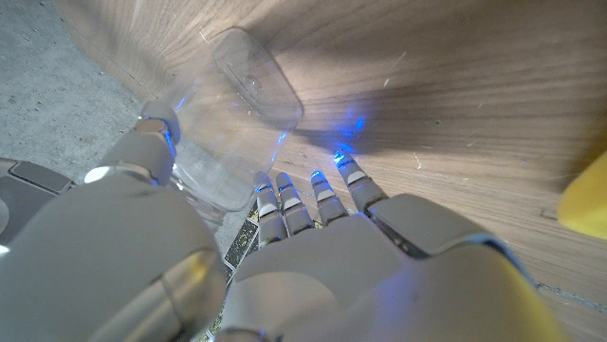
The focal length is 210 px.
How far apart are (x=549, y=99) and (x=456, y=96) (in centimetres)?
2.9

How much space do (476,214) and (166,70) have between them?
0.350m

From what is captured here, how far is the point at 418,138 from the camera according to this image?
131 millimetres

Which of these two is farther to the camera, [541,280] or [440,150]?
[541,280]

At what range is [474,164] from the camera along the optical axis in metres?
0.124

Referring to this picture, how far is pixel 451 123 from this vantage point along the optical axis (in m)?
0.110

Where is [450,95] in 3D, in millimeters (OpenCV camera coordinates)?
(70, -34, 98)

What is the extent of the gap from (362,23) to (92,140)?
797 mm

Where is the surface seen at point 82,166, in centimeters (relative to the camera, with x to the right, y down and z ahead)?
(-61.0, -2.4, 59.8)

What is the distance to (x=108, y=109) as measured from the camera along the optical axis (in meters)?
0.611

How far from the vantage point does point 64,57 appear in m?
0.532

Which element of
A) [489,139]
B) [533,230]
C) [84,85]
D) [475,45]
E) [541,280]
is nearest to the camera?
[475,45]

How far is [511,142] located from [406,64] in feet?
0.201

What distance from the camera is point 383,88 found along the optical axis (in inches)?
4.51

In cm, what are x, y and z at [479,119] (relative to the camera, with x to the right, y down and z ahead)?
(8.5, -2.5, 10.0)

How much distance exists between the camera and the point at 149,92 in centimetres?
40.0

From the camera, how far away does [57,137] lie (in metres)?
0.557

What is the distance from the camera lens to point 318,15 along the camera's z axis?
0.331 feet

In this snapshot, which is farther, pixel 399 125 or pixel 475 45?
pixel 399 125

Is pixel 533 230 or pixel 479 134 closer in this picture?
pixel 479 134

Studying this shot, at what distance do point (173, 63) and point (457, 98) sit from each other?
264mm

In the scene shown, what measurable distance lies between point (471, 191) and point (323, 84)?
121 millimetres

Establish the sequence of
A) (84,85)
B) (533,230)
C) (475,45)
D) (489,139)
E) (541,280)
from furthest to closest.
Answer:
(84,85)
(541,280)
(533,230)
(489,139)
(475,45)
